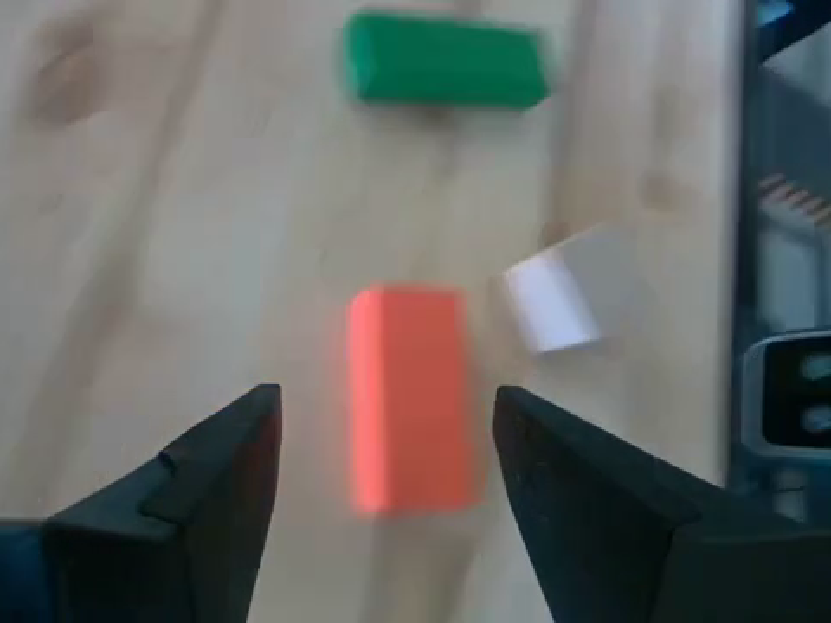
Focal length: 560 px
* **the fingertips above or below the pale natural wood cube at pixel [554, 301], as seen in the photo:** below
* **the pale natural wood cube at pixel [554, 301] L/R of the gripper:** right
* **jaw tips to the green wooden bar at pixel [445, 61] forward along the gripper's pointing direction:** 106 millimetres
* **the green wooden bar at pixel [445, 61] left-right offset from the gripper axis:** right by 22 millimetres
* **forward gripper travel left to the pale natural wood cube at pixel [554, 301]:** 74 millimetres
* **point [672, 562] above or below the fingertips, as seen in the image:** below
